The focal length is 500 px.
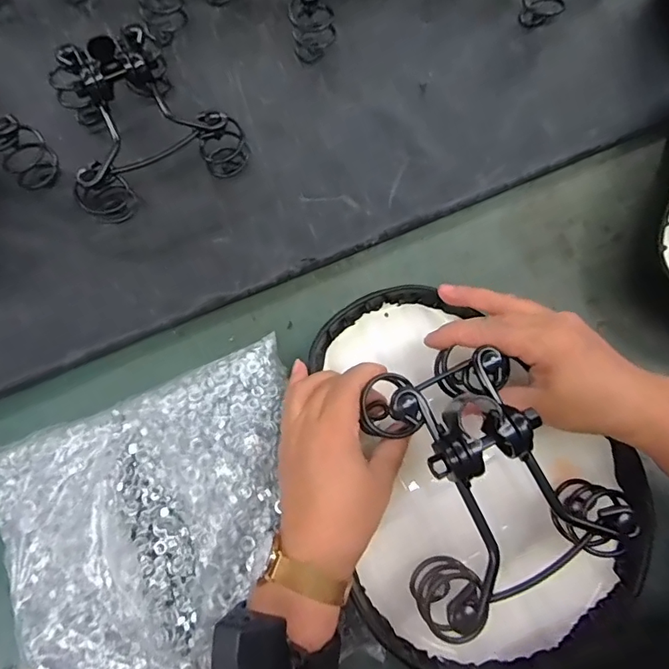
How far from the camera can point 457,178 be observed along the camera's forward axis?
0.483 m

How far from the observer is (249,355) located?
0.425 metres

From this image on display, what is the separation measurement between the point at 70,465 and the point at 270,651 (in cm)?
23.4

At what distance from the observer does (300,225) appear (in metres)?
0.467

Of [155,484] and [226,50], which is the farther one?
[226,50]

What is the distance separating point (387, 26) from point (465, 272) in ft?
0.943

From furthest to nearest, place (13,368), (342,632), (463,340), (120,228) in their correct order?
(120,228) → (13,368) → (342,632) → (463,340)

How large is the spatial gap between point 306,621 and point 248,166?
39.0 cm

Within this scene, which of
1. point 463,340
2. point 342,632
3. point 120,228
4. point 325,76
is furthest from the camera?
point 325,76

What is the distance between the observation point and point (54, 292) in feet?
1.471

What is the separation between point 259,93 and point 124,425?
35.0 cm

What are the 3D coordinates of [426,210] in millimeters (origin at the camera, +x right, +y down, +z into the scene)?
(88, -118, 475)

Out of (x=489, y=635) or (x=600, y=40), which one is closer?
(x=489, y=635)

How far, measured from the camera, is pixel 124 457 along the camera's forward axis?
1.273 ft

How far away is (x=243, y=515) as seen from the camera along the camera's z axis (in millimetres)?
376

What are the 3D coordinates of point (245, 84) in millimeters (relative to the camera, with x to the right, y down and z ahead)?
(-91, -258, 512)

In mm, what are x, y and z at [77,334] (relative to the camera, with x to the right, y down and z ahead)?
(-225, 0, 434)

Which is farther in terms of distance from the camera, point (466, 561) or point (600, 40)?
point (600, 40)

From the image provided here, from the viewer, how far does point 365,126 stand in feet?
1.649

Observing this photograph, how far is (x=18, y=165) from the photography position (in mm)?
445

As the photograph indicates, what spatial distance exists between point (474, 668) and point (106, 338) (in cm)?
38.3

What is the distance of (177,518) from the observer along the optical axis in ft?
1.244

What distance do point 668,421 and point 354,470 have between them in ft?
0.632
